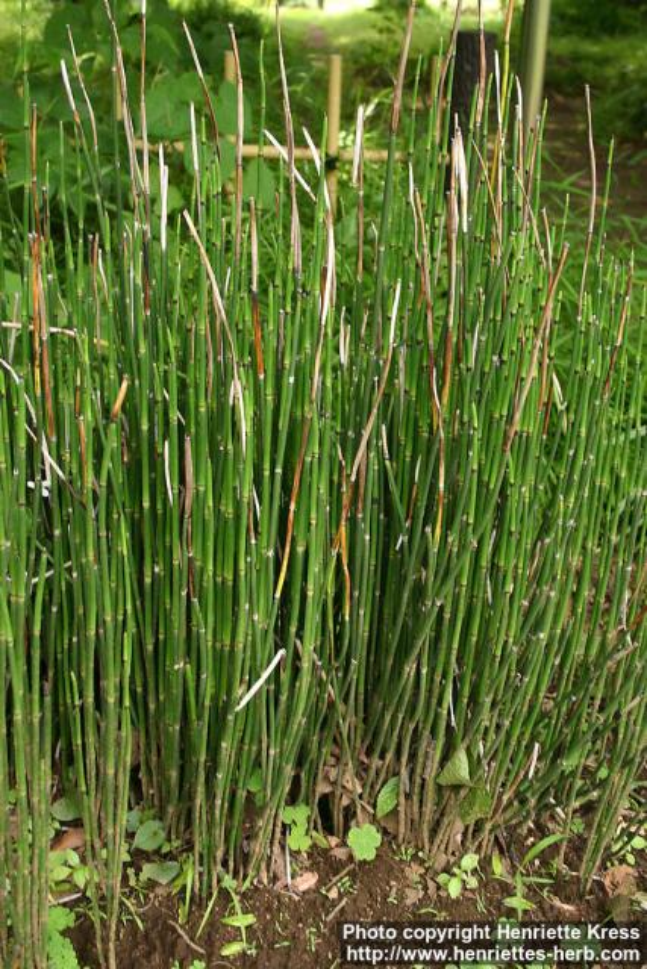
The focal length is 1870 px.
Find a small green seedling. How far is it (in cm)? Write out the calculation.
Location: (238, 924)
Edge pixels: (232, 878), (240, 954)
Size in the image = sqrt((240 - 232)^2 + (954 - 878)^2) = 76 px
True size ≈ 8.2 cm
Distance from the camera = focal length * true size / size in the image = 1870 * 8.2 / 76 = 201.8 cm
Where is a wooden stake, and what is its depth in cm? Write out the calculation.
Location: (334, 124)
Edge pixels: (332, 209), (335, 55)
Size in the image = sqrt((335 - 332)^2 + (209 - 55)^2) = 154 px
True size ≈ 26.4 cm
Distance from the camera = focal length * true size / size in the image = 1870 * 26.4 / 154 = 320.6 cm
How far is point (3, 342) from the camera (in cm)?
196.7
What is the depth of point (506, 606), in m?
1.972
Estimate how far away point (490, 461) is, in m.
1.937
